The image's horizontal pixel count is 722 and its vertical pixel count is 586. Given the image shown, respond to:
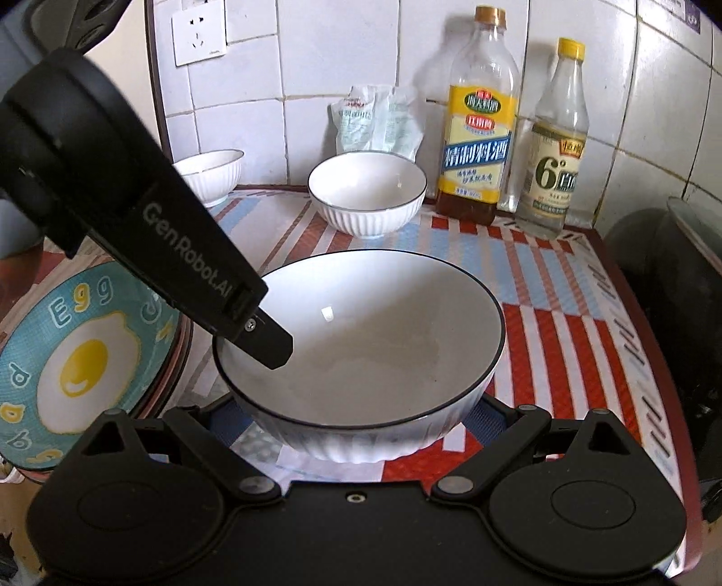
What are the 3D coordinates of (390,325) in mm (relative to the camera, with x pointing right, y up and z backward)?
(16, -7, -155)

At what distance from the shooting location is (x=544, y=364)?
0.728 ft

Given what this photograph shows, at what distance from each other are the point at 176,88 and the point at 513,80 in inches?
18.20

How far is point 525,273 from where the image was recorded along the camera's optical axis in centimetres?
30.4

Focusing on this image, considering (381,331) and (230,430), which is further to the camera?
(381,331)

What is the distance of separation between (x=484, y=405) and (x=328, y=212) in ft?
0.777

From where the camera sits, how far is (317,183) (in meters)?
0.324

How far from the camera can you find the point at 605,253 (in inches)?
13.22

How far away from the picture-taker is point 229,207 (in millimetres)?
405

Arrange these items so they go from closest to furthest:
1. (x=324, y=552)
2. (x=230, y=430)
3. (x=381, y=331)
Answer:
(x=324, y=552), (x=230, y=430), (x=381, y=331)

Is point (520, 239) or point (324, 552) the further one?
point (520, 239)

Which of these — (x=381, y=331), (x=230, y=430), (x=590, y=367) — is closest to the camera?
(x=230, y=430)

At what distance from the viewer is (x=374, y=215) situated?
280 mm

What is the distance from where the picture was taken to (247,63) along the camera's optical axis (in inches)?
13.42

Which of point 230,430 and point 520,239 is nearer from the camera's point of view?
point 230,430

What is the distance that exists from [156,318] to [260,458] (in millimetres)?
131

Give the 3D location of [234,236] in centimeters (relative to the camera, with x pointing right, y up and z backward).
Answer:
(-13.4, 8.3, -34.8)

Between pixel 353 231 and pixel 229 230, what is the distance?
0.501ft

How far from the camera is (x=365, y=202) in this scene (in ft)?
1.152

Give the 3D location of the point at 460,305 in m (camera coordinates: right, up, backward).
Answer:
(0.044, 0.002, -0.136)

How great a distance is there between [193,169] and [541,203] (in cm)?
47.0

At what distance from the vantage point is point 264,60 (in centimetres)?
33.7

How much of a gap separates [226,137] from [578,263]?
19.87 inches
